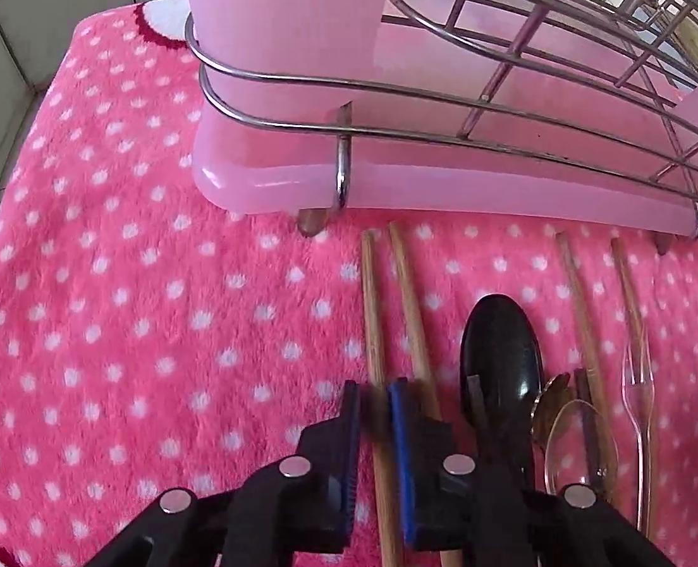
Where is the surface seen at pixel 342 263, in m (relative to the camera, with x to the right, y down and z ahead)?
(-0.002, -0.007, 0.141)

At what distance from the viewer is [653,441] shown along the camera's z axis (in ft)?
0.414

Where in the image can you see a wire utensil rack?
(506,56)

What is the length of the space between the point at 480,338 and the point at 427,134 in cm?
6.9

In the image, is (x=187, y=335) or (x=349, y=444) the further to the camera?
(x=187, y=335)

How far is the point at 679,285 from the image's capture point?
15.8 centimetres

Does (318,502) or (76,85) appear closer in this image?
(318,502)

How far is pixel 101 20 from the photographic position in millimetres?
163

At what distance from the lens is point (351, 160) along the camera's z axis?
4.47 inches

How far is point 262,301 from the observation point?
0.437 feet

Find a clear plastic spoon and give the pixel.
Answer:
[575,446]

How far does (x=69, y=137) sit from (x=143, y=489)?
0.155 meters

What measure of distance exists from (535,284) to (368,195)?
81 millimetres

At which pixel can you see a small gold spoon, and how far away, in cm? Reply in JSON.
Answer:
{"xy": [554, 398], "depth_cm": 12.2}

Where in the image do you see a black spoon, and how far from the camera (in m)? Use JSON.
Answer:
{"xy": [497, 353], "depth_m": 0.124}

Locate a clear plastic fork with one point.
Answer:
(635,371)

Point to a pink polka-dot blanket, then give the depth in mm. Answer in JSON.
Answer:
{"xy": [128, 308], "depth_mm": 125}

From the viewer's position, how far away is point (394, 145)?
11.7 cm

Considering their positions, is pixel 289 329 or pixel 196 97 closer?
pixel 289 329

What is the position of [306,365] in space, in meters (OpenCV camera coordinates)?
(-0.014, 0.027, 0.127)

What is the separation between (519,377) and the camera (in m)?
0.122

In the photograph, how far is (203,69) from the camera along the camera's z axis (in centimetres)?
10.8

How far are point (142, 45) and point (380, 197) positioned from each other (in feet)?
0.549
